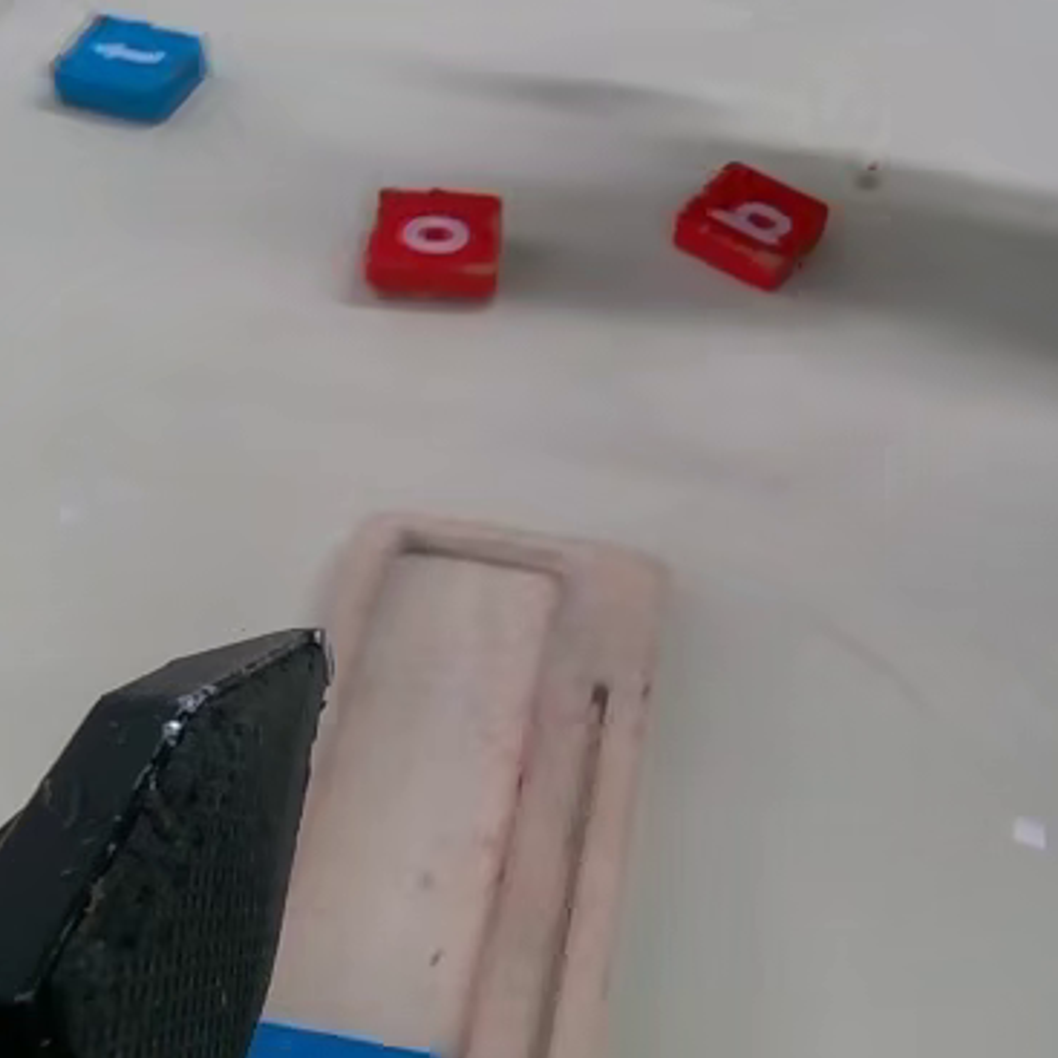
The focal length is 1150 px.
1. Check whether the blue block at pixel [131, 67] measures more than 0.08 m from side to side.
no
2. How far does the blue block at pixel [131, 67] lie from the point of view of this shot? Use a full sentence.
The image puts the blue block at pixel [131, 67] at a depth of 0.291 m.
